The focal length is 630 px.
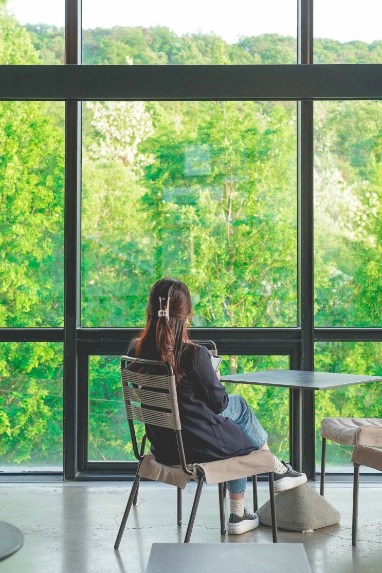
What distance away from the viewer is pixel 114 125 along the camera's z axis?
4.08m

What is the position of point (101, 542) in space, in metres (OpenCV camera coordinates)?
(-0.41, 1.18, 2.88)

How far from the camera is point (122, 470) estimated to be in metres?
4.02

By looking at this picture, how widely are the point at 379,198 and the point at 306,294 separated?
2.59 feet

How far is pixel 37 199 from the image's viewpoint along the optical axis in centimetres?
407

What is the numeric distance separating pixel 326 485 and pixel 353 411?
51 centimetres

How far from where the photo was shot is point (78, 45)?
13.5ft

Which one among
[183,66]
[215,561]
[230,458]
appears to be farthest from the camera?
[183,66]

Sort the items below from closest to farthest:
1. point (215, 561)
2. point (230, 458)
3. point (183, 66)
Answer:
point (215, 561), point (230, 458), point (183, 66)

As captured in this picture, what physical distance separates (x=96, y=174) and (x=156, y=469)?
6.97 feet

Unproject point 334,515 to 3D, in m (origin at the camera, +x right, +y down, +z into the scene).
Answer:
(0.71, 1.14, 3.11)

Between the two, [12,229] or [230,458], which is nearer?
[230,458]

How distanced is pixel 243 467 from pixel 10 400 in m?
1.98

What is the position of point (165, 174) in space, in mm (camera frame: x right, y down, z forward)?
(-164, -729, 4078)

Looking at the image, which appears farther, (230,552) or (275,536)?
(275,536)

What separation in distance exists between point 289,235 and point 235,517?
1.86 m

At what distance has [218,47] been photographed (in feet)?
13.5

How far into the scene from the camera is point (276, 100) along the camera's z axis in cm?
403

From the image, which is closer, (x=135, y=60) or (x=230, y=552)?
(x=230, y=552)

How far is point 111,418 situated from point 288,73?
8.07 ft

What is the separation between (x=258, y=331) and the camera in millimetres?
3996

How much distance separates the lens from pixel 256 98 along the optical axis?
13.0 feet

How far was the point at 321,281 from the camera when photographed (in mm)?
4059
